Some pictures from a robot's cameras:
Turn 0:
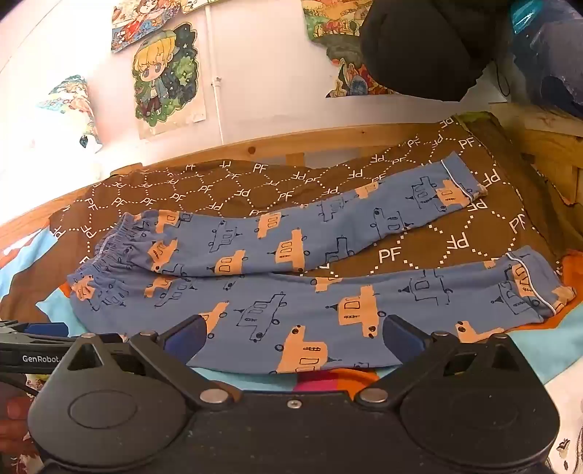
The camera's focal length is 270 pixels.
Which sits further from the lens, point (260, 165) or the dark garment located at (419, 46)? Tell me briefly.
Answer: Point (260, 165), by depth.
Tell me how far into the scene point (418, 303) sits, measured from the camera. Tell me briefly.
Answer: 0.255 metres or so.
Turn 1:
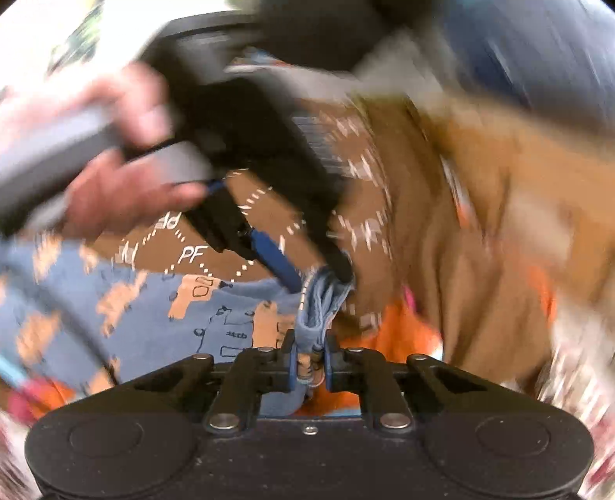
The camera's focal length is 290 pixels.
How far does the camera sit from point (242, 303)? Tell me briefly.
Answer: It's 0.237 metres away.
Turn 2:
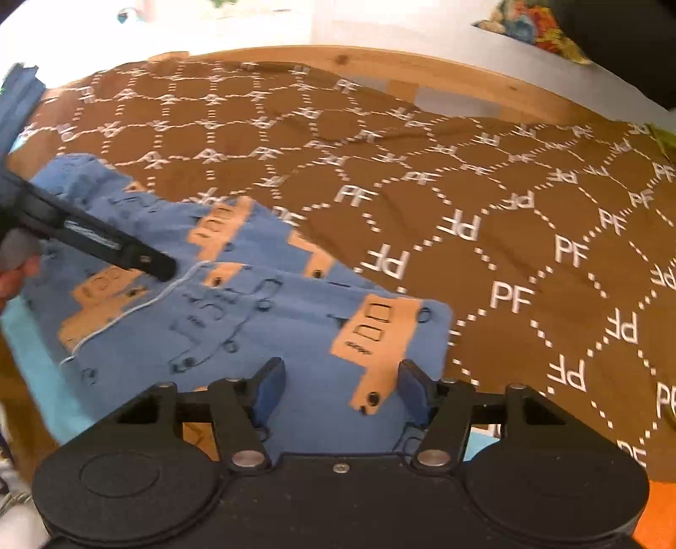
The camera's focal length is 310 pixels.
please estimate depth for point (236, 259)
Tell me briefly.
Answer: Maybe 0.235 metres.
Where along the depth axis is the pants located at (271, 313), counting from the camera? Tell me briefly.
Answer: Its depth is about 0.197 metres.
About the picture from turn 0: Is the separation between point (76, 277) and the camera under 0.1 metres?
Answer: no
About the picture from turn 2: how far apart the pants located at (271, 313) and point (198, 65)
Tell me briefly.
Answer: The distance is about 0.524 metres.
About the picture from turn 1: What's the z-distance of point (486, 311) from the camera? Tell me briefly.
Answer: 0.135 metres.
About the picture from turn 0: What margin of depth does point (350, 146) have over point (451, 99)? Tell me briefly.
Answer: It's 0.226 metres deeper.
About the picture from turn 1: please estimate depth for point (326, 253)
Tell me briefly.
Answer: 0.179 metres, roughly.
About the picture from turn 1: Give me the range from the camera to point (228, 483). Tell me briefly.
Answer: Approximately 0.036 metres.
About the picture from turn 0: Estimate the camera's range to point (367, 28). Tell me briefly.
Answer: 0.382 metres, roughly.
